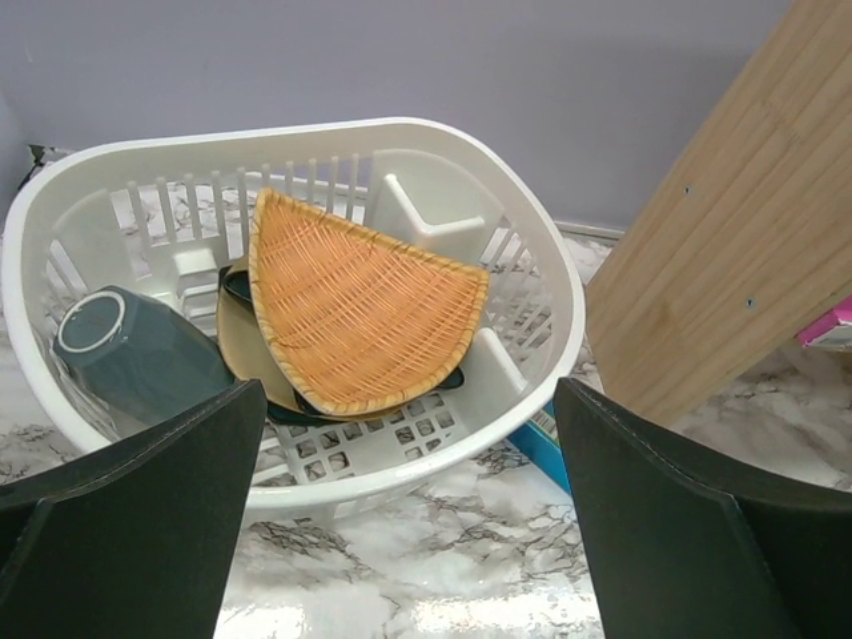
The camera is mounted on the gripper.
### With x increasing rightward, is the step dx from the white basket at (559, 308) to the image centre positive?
no

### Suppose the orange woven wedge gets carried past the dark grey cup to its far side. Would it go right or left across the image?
left

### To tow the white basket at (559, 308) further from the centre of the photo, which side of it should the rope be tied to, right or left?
right

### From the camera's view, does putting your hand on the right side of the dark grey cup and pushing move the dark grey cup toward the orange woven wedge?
no

